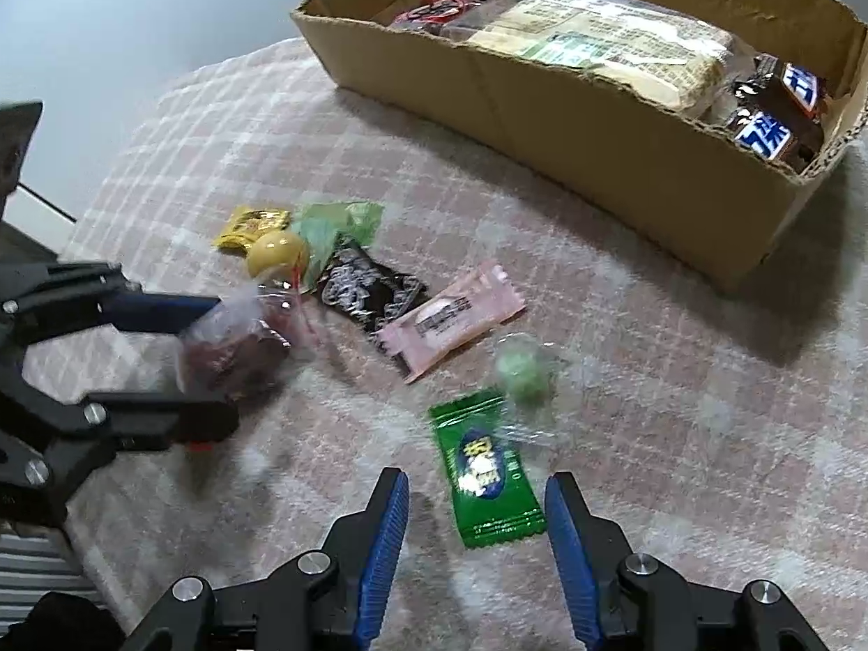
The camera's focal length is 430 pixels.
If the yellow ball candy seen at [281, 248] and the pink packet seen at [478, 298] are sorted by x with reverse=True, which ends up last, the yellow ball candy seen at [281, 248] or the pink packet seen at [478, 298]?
the yellow ball candy
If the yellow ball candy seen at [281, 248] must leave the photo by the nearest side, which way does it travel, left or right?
left
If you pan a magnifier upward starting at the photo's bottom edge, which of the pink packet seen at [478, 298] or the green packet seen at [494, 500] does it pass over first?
the green packet
